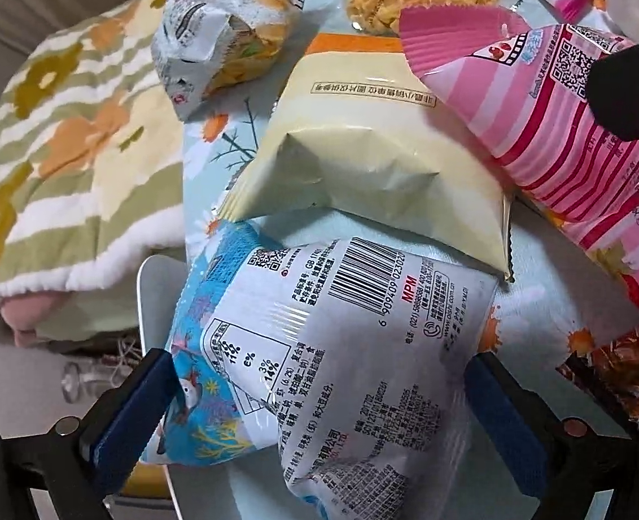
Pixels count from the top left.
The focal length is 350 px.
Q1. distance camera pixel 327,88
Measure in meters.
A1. The camera is 0.114 meters from pixel 327,88.

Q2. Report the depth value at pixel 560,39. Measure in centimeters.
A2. It's roughly 6.6 centimeters from the lens.

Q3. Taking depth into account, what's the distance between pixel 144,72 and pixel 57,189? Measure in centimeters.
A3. I'd say 31.3 centimeters.

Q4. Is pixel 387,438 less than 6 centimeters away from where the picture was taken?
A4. No

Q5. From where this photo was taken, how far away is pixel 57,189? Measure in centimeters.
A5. Approximately 51.0 centimeters.

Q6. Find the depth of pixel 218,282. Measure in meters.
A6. Approximately 0.104 meters.

